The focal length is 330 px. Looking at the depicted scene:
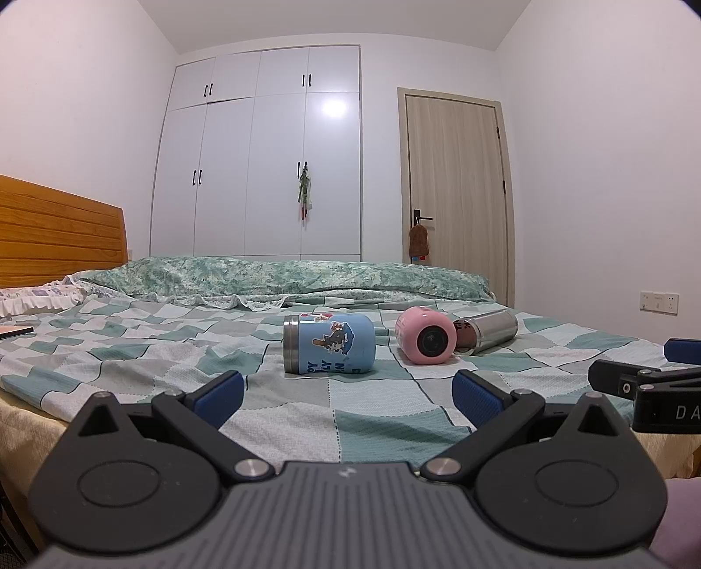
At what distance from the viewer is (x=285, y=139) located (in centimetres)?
224.3

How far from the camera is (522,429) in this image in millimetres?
72

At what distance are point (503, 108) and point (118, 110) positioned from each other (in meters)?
3.000

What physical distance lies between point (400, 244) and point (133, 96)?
2329mm

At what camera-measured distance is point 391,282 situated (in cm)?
114.5

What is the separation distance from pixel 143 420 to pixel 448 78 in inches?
116.90

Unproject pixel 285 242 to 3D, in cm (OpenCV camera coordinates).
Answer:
(-44.9, -35.1, 228.6)

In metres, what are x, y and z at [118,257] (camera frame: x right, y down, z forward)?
(-1.503, -0.225, 1.743)

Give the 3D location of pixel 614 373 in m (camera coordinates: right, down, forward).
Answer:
(0.142, 0.044, 0.129)

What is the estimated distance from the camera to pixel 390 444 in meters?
0.220

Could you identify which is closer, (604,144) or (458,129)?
(604,144)

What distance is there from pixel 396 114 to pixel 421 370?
237.7cm

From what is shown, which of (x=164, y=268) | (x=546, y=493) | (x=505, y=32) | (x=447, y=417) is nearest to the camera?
(x=546, y=493)

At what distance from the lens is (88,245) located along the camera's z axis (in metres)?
1.433

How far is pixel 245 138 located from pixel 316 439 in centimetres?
250.5

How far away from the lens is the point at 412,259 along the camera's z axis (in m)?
2.302

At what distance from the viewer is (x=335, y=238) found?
229.4 cm

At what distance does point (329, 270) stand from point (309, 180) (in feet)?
4.276

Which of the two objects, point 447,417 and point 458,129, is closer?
point 447,417

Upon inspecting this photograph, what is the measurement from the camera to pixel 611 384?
0.129 metres

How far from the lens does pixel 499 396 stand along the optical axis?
0.324ft

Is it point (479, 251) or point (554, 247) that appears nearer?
point (554, 247)

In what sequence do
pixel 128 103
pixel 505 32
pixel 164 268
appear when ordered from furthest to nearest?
pixel 505 32, pixel 128 103, pixel 164 268
